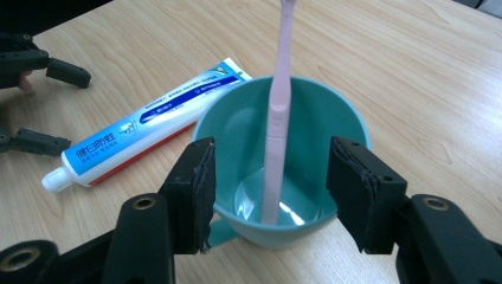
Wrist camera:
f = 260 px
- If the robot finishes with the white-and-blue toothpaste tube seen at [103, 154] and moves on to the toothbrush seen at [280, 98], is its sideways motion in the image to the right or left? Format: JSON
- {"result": "right"}
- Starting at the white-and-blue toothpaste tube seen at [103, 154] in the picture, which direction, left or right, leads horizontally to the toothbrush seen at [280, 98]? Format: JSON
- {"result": "right"}
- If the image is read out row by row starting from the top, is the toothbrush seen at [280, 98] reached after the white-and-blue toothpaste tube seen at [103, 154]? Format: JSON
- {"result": "no"}
